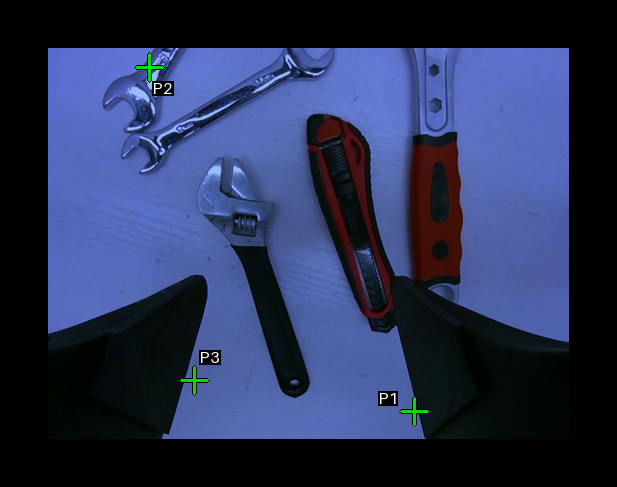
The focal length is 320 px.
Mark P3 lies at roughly twenty-five centimetres from the camera.
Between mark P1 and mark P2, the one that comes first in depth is mark P2.
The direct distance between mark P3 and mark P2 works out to twenty-two centimetres.
